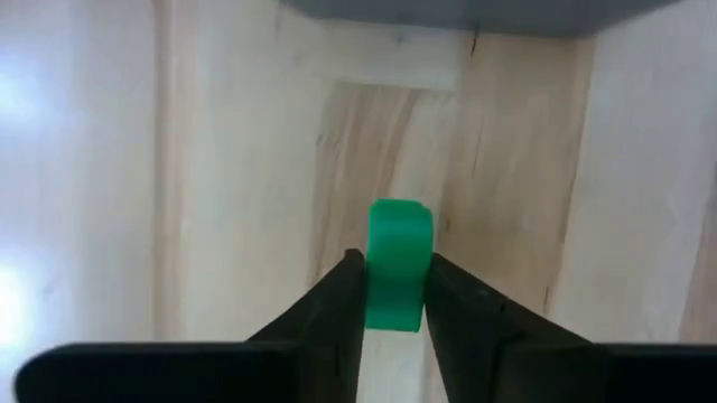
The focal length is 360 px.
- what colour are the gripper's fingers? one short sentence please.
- the gripper's fingers are black.
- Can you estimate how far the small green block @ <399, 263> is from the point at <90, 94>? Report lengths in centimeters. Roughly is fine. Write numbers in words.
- Thirteen centimetres.
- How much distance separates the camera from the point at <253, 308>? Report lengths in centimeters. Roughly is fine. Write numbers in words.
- Fourteen centimetres.
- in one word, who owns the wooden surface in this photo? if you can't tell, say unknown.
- unknown
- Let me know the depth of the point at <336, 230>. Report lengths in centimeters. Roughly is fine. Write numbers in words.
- Thirteen centimetres.
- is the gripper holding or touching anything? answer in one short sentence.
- it looks like it's holding a green block between its fingers.
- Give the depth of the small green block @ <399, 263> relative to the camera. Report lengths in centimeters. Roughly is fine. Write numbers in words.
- Ten centimetres.
